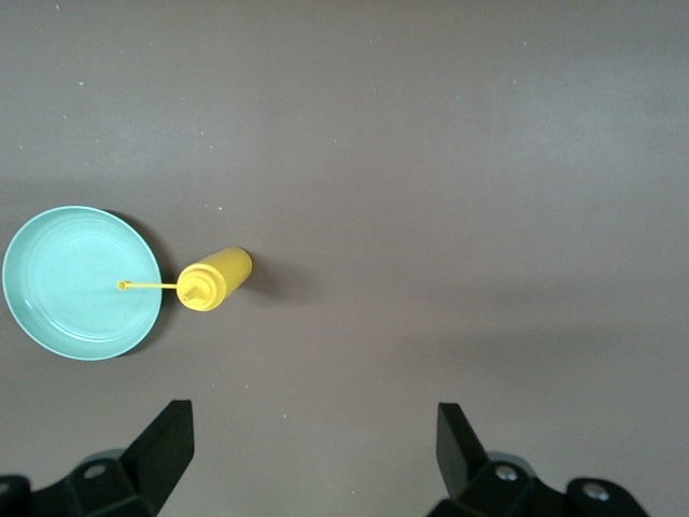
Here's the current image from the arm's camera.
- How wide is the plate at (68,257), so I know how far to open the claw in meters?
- I'd say 0.200 metres.
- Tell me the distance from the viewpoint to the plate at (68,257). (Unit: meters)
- 0.533 metres from the camera.
